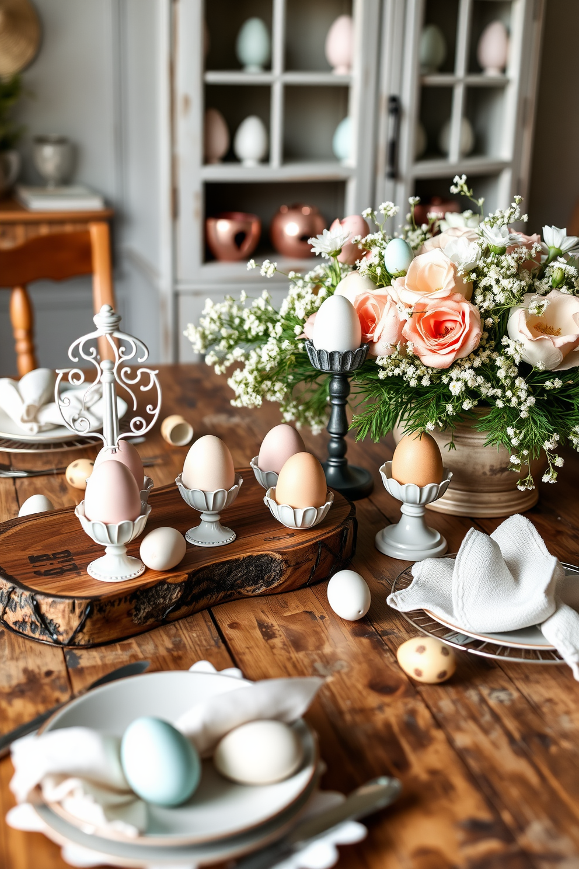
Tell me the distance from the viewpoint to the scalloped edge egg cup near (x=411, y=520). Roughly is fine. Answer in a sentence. The scalloped edge egg cup near (x=411, y=520) is at a depth of 1179 millimeters.
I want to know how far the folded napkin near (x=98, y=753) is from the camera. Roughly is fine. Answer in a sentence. The distance from the camera to the folded napkin near (x=98, y=753) is 821 millimeters.
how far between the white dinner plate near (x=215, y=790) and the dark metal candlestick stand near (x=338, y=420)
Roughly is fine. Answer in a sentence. The estimated distance from the dark metal candlestick stand near (x=338, y=420) to the white dinner plate near (x=215, y=790) is 510 millimeters.
